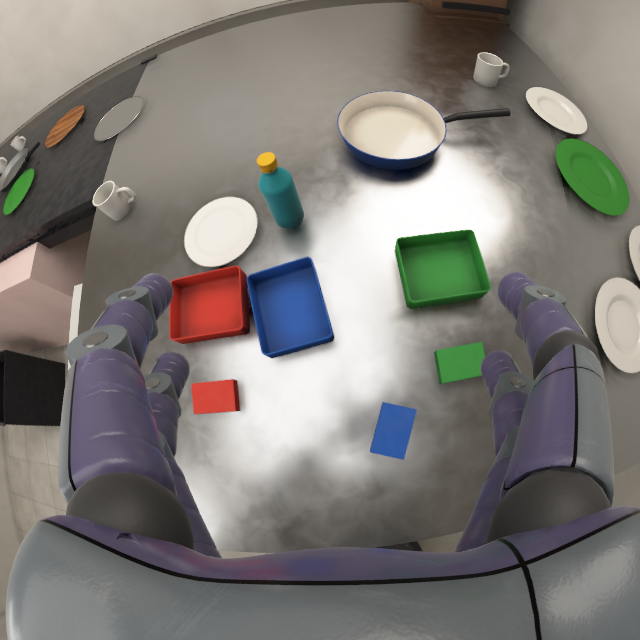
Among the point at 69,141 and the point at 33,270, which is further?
the point at 69,141

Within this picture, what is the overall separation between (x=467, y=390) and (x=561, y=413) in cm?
55.0

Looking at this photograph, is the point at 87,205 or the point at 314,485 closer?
the point at 314,485

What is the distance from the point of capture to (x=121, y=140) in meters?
0.865

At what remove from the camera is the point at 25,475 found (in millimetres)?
1555

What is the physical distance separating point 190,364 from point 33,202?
3.549 feet

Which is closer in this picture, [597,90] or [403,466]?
[403,466]

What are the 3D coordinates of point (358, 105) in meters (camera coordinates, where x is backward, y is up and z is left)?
(-0.711, 0.552, -0.099)

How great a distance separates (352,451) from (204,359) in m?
0.337

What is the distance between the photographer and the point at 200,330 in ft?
2.089

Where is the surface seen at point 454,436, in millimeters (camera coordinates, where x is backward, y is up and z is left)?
(-525, -209, -241)

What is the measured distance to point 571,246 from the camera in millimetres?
576

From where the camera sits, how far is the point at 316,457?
550 millimetres

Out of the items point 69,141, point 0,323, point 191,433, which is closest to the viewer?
point 191,433

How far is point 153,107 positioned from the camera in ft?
2.912

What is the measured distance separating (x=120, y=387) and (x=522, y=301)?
0.139 m

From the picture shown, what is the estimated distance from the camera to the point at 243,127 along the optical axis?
2.548 ft

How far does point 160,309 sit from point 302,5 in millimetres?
1855

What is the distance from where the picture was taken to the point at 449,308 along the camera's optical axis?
1.915 feet

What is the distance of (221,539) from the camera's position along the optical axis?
527 mm

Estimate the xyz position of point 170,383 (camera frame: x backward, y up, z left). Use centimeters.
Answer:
(-13.6, -2.9, 6.8)

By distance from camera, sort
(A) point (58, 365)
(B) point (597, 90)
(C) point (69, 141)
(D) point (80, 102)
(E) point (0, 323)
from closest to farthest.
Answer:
(B) point (597, 90) → (C) point (69, 141) → (D) point (80, 102) → (E) point (0, 323) → (A) point (58, 365)

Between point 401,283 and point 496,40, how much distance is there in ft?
3.764
